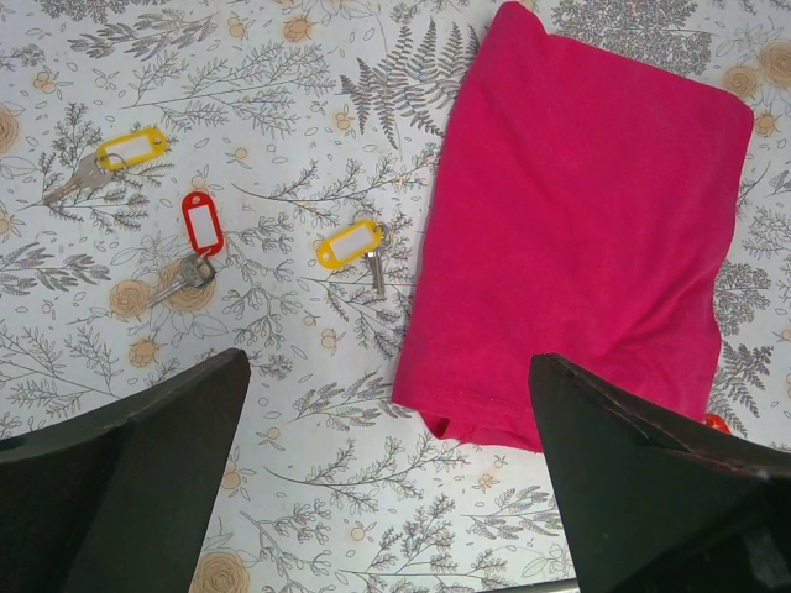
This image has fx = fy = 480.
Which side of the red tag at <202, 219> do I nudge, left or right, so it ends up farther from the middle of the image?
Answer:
right
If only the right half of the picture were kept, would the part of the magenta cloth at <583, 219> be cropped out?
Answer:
no
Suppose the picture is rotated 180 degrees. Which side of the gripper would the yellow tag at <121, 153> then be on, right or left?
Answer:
right
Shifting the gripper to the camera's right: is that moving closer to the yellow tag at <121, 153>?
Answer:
no
